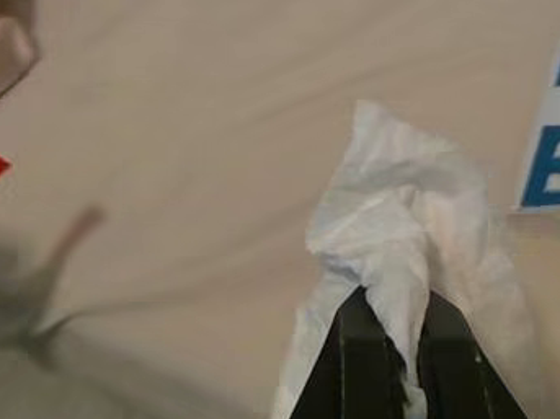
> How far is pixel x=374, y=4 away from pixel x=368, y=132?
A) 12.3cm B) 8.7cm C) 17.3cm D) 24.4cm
D
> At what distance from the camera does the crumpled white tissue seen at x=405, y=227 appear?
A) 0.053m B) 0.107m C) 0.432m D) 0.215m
B
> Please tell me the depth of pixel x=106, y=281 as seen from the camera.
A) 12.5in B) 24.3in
A
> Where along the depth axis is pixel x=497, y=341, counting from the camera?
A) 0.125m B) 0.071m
A
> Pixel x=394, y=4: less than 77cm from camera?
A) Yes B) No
A
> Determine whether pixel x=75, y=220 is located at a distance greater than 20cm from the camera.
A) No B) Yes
B
